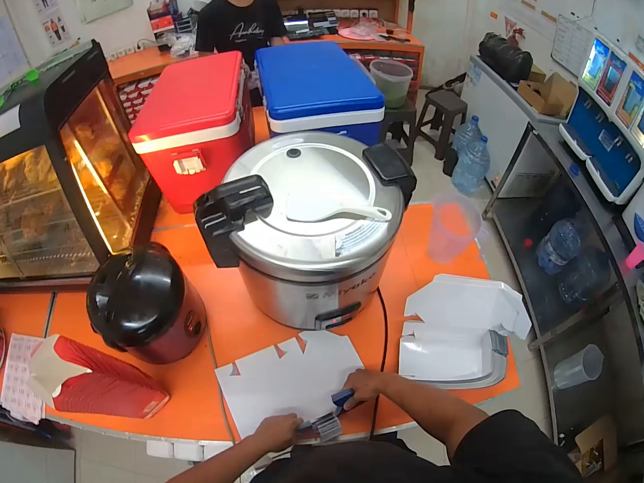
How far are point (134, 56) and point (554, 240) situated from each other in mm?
3718

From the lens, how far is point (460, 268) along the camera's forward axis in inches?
34.76

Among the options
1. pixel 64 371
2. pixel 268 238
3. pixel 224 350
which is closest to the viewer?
pixel 64 371

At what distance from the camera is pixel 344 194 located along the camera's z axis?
57.0 cm

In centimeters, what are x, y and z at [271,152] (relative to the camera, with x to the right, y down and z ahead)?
(-10.7, -19.3, 64.6)

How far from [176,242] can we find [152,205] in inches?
6.54

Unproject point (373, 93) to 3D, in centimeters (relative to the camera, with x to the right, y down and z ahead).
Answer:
(15.0, -39.7, 76.3)

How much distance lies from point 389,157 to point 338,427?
0.605 m

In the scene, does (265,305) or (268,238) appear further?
(265,305)

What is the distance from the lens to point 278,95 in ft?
2.450

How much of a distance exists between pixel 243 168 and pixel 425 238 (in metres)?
0.643

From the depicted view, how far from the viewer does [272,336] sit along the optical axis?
911mm

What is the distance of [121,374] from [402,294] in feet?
2.396

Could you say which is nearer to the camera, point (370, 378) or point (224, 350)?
point (370, 378)

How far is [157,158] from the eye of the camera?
2.535 feet

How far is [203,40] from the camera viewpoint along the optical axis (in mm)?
1183

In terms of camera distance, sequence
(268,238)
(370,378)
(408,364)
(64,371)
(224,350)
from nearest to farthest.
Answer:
(64,371) → (268,238) → (370,378) → (408,364) → (224,350)

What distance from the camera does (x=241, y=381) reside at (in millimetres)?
694

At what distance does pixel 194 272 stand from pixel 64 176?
1.741 ft

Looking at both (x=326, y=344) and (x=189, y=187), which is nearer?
(x=326, y=344)

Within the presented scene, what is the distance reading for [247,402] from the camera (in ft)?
2.152

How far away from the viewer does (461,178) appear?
212.4cm

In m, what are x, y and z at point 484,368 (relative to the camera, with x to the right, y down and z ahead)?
(0.419, 0.309, 0.649)
